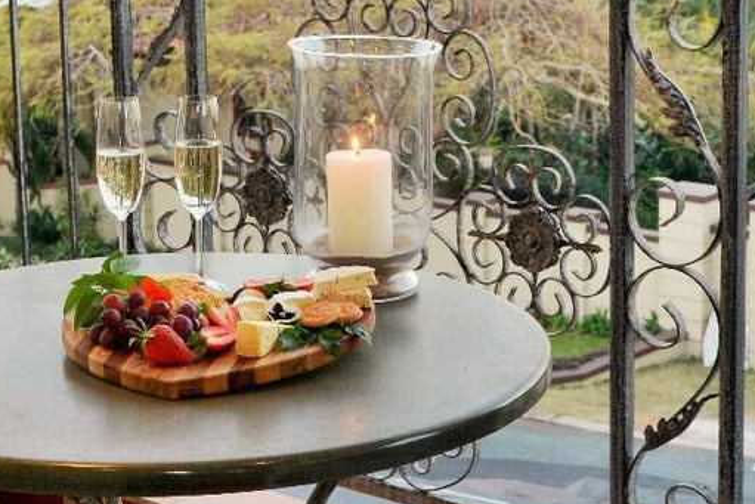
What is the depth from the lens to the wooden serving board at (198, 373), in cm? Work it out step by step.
Edges: (61, 330), (345, 356)
Physical size across the line of sight ≈ 26.4 cm
Size in the image = √((345 − 61)² + (356 − 330)²) = 285 px
Focal length ≈ 1740 px
Depth = focal length × physical size / size in the image = 1740 × 26.4 / 285 = 161.2 cm
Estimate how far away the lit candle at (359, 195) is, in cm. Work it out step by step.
Edges: (353, 133), (355, 259)
Physical size across the line of sight ≈ 13.2 cm
Size in the image = √((355 − 353)² + (259 − 133)²) = 126 px
Depth = focal length × physical size / size in the image = 1740 × 13.2 / 126 = 182.3 cm
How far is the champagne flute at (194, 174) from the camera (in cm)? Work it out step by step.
Edges: (201, 95), (201, 273)
Physical size across the line of sight ≈ 19.1 cm
Size in the image = 273 − 95 = 178 px
Depth = focal length × physical size / size in the image = 1740 × 19.1 / 178 = 186.7 cm
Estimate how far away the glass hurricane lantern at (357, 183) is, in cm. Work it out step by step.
Edges: (389, 36), (380, 299)
Physical size across the line of sight ≈ 27.8 cm
Size in the image = √((389 − 380)² + (299 − 36)²) = 263 px
Depth = focal length × physical size / size in the image = 1740 × 27.8 / 263 = 183.9 cm
